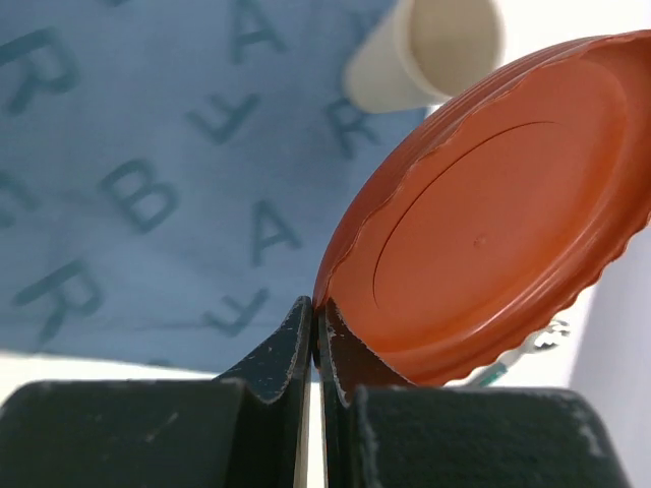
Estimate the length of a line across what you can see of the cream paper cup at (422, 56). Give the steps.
Physical size ~ 12.5 cm
Opposite edges: (353, 56), (501, 56)
Size in the image = 501 - 353 = 148 px
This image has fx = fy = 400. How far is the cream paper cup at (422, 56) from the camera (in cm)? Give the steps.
Depth = focal length * physical size / size in the image = 400 * 12.5 / 148 = 33.8 cm
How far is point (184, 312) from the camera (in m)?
0.353
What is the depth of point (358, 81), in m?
0.350
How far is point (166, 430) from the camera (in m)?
0.031
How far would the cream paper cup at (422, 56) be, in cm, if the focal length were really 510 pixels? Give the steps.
Depth = focal length * physical size / size in the image = 510 * 12.5 / 148 = 43.1 cm
